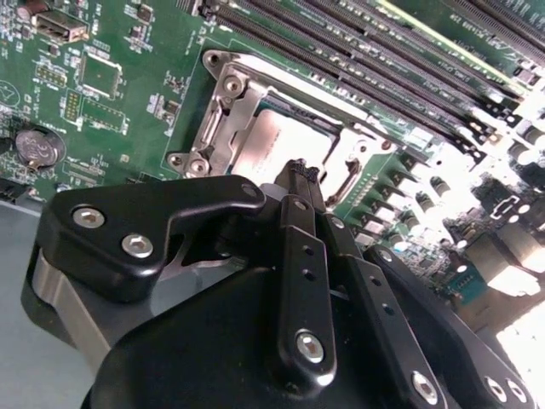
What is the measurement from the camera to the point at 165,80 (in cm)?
15.6

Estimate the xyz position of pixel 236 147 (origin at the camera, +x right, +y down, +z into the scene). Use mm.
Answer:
(-18, -27, 168)

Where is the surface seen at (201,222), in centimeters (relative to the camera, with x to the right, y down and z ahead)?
(-2.0, 0.6, 9.8)

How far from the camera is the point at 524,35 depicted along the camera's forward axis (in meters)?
0.14

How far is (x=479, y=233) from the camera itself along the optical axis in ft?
0.67

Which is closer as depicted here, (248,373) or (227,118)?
(248,373)

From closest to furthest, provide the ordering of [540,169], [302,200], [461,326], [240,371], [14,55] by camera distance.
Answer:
[240,371]
[461,326]
[302,200]
[14,55]
[540,169]

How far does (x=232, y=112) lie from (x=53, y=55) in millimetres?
84

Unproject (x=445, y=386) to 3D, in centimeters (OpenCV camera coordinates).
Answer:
(4.4, 4.6, 8.4)

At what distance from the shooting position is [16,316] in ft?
0.49

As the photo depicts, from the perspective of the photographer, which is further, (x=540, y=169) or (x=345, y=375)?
(x=540, y=169)

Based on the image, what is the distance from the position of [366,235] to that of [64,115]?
0.573ft

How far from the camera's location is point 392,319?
3.14 inches

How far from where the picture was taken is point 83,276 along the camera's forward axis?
0.07 meters

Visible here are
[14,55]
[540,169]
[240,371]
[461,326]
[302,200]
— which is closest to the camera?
[240,371]

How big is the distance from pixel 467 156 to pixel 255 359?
0.15 metres

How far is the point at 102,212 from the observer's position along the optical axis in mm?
76

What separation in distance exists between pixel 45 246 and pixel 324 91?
0.419 ft

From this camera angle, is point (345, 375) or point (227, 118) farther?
point (227, 118)

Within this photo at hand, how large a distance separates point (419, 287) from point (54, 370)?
0.485 ft

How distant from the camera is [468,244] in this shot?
20.9 cm

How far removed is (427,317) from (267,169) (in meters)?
0.10

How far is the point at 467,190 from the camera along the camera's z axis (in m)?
0.19
